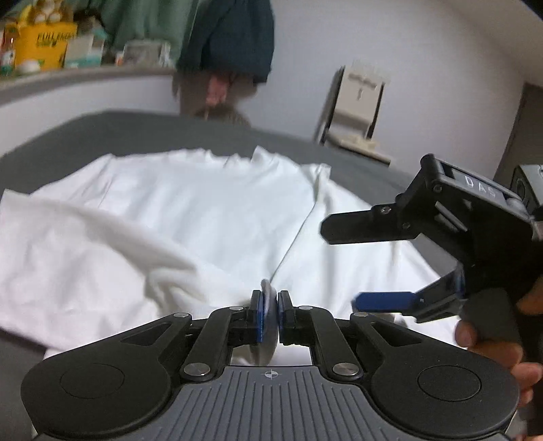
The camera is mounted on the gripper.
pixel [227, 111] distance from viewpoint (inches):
65
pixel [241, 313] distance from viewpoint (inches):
4
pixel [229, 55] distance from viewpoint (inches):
45
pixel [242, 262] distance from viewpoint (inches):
9
